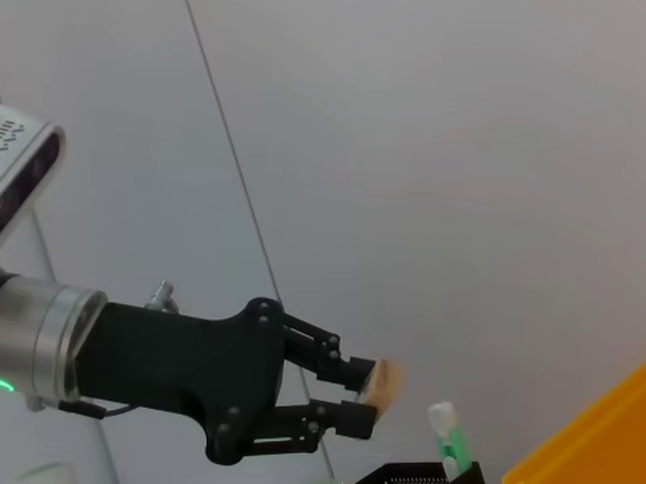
**distance from camera to the spot at pixel x=558, y=377? Roughly is fine.**
23 in

**How far into the scene is the spot at pixel x=227, y=306, counting from the camera? Roughly is fine.**
32 in

**How far is the spot at pixel x=410, y=97 from where the picture was taken? Roughly is fine.**
24 in

**Measure the spot at pixel x=227, y=306 to the spot at pixel x=558, y=377, straight line. Roughly is fine.**
14 in

**If I'm looking through this camera, how far away is the spot at pixel x=7, y=93? Roughly is fine.**
40 in

